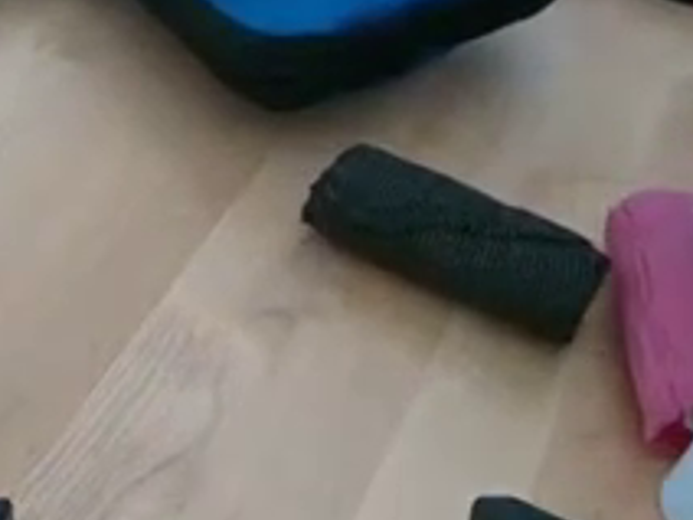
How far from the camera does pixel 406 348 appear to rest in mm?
379

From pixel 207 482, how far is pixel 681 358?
0.157 metres

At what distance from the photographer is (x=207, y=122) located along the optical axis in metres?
0.449

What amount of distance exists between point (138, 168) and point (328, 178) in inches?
3.15

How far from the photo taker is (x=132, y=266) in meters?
0.382

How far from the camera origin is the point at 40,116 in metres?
0.433

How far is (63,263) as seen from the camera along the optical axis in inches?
14.78

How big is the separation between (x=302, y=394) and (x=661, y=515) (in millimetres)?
118

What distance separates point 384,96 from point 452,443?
18.8cm

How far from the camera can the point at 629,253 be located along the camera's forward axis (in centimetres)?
40.2

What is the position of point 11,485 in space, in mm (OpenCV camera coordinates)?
(-101, 68, 305)

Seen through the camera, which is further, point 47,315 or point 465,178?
point 465,178

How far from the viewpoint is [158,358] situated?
1.160 feet

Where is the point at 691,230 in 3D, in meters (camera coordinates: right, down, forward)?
(0.118, -0.009, 0.403)

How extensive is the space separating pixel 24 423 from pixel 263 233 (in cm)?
12.5

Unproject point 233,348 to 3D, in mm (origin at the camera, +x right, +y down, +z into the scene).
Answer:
(-39, 30, 363)

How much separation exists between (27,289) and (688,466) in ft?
0.726

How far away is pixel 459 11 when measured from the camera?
17.89 inches

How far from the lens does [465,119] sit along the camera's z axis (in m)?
0.484
